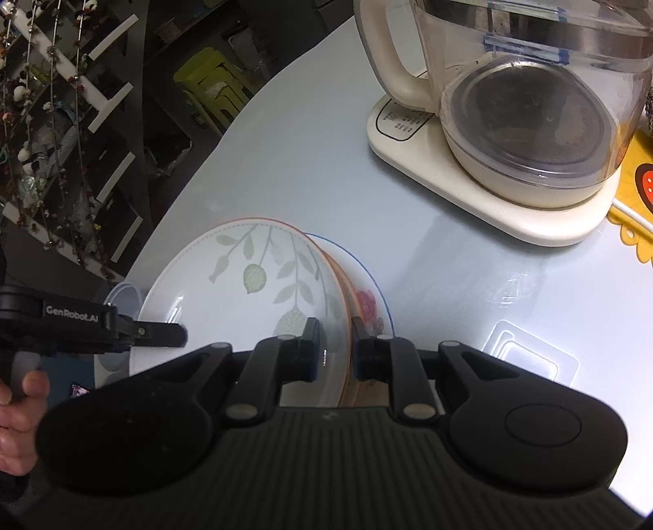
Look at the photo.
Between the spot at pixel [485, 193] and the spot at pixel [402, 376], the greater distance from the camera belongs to the spot at pixel [485, 193].
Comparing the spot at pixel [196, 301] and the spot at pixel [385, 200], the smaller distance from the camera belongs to the spot at pixel [196, 301].
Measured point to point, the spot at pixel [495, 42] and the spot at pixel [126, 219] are 148.4cm apart.
